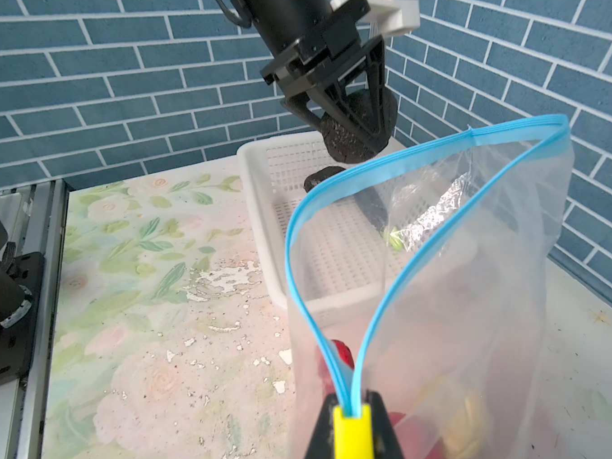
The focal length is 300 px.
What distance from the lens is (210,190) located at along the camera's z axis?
634mm

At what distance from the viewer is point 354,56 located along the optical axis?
208mm

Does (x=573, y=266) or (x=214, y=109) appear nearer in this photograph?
(x=573, y=266)

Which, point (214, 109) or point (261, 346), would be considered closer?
point (261, 346)

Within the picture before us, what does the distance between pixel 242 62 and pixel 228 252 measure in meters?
0.397

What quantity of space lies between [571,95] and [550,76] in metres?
0.041

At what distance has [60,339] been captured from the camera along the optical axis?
42.3cm

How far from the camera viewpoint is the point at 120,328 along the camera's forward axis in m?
0.428

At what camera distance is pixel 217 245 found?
0.524 meters

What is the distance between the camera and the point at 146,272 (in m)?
0.491

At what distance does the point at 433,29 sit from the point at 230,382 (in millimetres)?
691

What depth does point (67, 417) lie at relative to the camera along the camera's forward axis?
0.357 meters

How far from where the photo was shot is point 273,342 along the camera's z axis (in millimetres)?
396

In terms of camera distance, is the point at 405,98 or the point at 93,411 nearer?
the point at 93,411

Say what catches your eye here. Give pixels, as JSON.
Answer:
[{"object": "zipper", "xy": [291, 233]}, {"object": "zip-top bag", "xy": [484, 287]}]

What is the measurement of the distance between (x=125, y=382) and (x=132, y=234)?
0.816ft

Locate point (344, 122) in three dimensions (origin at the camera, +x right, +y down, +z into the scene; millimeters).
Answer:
(31, -76, 234)

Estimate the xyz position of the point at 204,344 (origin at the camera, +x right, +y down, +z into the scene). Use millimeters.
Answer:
(-123, 135, 402)
